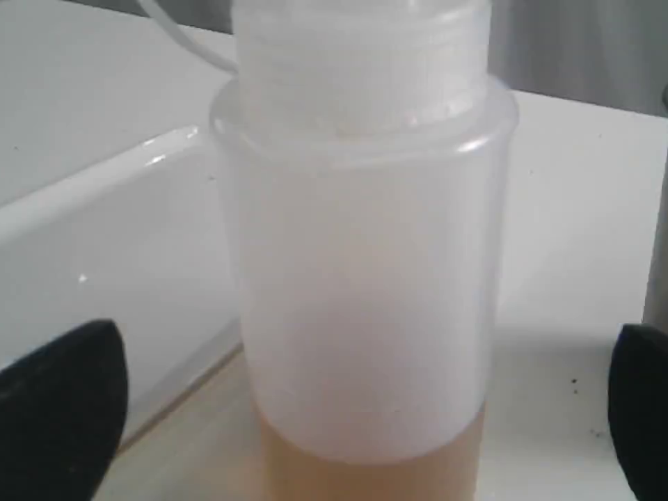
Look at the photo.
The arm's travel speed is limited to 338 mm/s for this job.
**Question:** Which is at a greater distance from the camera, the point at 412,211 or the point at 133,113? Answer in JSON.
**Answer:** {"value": "point at 133,113"}

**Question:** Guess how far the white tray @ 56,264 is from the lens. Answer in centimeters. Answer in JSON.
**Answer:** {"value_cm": 34.6}

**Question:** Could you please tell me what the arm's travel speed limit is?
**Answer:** The arm's travel speed is limited to 338 mm/s.

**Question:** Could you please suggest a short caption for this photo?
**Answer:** Plastic bottle between gripper fingers

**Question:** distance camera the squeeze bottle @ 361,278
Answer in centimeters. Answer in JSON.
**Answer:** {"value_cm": 12.9}

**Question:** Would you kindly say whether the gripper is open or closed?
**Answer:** The gripper is open.

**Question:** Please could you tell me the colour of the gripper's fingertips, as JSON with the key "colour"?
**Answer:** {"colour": "black"}

